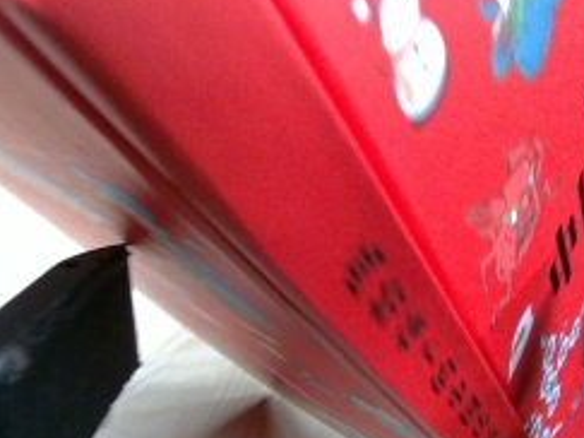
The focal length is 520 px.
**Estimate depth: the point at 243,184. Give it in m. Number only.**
0.051

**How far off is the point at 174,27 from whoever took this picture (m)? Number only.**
0.043

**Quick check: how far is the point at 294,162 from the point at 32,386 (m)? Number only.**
0.042

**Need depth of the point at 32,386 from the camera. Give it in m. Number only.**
0.063

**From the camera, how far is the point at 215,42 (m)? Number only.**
0.046

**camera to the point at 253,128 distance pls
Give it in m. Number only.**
0.050

